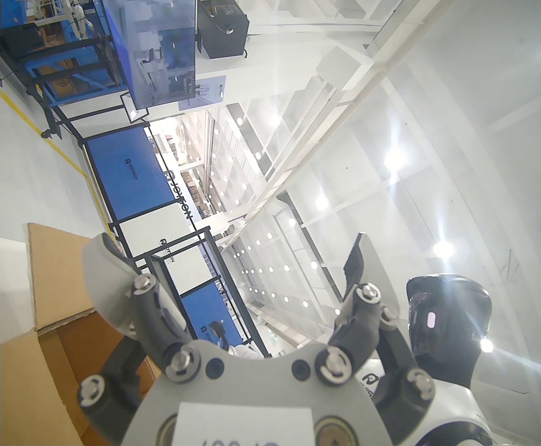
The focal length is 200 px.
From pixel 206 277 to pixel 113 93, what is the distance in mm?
2934

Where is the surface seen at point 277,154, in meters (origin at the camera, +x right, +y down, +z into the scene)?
(0.572, -2.131, 5.988)

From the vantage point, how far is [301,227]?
20.652 ft

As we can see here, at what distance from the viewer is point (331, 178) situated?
5.440 m

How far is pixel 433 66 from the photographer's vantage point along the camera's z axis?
3.442m

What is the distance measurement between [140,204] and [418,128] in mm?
5435

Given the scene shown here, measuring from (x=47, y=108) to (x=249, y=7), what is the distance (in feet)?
11.819

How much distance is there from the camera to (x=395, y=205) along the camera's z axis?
4.594 metres

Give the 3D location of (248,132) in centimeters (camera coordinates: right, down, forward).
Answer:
(-30.9, -281.6, 603.3)

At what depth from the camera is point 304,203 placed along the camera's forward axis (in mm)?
6182

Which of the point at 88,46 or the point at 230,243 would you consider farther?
the point at 230,243

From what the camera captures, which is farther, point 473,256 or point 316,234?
point 316,234

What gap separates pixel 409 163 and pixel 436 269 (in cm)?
234.1

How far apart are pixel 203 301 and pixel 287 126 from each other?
497.5 centimetres

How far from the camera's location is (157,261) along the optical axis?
1.174 m

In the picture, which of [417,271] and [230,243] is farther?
[230,243]

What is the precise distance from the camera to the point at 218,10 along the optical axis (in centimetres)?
256.6

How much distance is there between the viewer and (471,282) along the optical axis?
47.1cm

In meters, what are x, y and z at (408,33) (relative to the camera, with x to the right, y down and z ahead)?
(2.911, -3.732, 3.527)

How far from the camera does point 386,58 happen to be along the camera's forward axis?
392.1 cm

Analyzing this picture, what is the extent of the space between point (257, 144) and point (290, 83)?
2.190m

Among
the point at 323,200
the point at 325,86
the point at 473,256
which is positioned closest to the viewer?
the point at 473,256

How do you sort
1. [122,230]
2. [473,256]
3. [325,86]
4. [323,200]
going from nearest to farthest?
[122,230] < [473,256] < [325,86] < [323,200]
